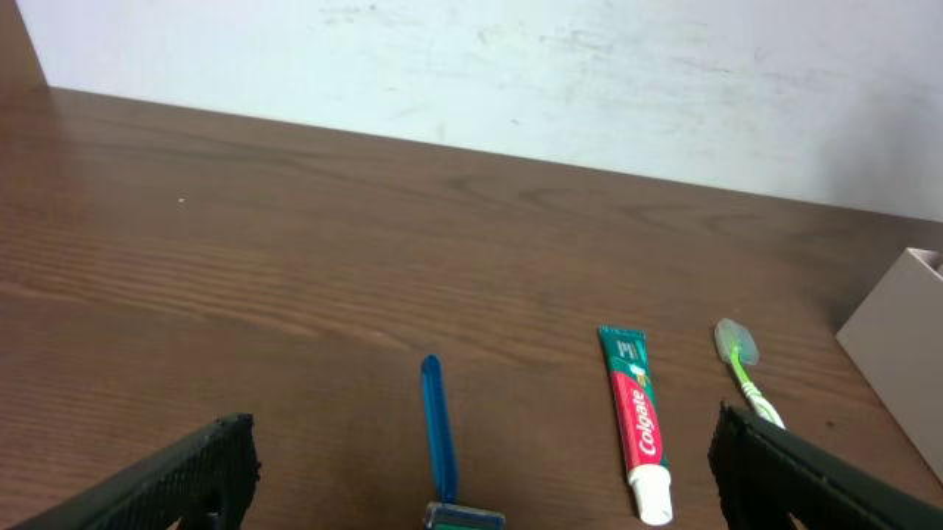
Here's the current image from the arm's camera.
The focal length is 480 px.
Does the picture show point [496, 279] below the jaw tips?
no
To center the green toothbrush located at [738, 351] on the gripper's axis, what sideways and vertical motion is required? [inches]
right by 7.6in, down by 5.4in
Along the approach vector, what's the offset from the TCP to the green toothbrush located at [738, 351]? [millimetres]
approximately 214mm
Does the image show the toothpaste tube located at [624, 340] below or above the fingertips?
above
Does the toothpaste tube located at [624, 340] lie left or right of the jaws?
right
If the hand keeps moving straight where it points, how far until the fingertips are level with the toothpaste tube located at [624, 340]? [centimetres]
approximately 21.2cm
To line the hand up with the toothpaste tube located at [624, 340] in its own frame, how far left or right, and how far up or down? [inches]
right by 4.2in, down by 4.9in
